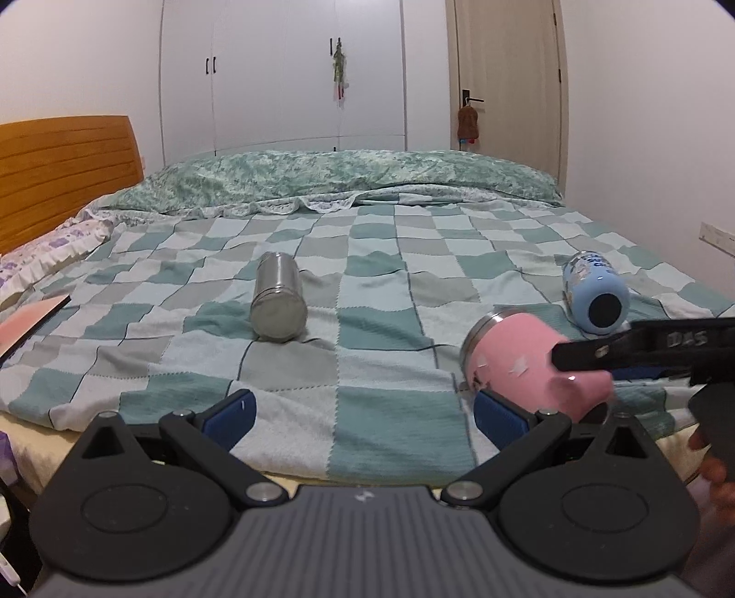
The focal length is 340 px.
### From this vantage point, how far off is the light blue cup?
Around 34 cm

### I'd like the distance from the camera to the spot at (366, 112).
Around 196 cm

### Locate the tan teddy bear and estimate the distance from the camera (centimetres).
Tan teddy bear not found

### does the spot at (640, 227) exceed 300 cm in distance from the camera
No

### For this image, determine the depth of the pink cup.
Around 22 cm

